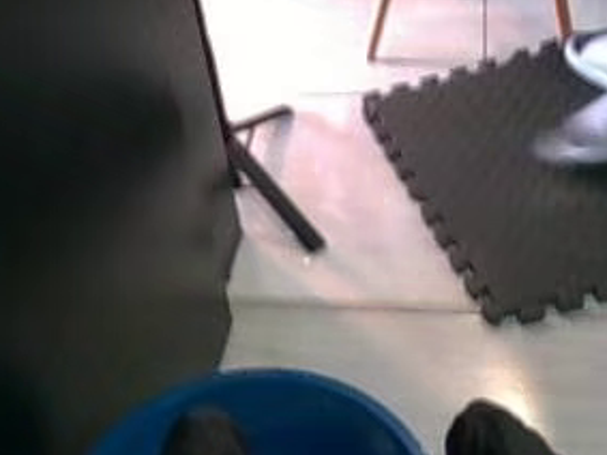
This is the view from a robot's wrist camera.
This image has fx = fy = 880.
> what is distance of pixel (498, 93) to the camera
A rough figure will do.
Roughly 142cm.
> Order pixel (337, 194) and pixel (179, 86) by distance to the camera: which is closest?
Pixel (179, 86).
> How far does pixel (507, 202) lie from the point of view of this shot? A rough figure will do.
Roughly 122cm.
